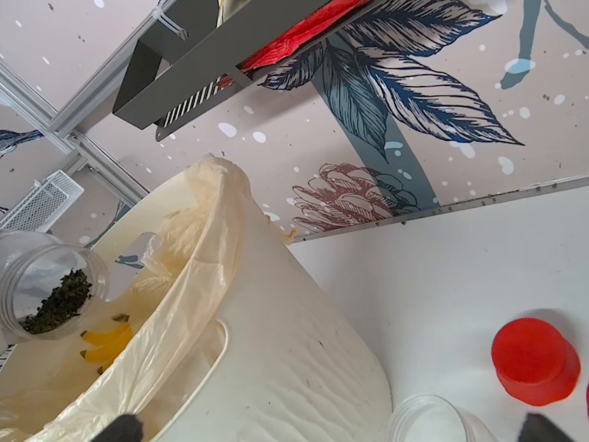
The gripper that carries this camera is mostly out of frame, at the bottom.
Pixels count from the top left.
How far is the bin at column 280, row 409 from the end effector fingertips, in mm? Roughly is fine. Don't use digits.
Two hundred twenty-three millimetres
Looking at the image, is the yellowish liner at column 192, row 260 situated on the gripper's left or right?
Left
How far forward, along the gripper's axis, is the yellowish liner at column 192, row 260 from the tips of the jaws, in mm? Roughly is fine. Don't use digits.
One hundred forty-two millimetres
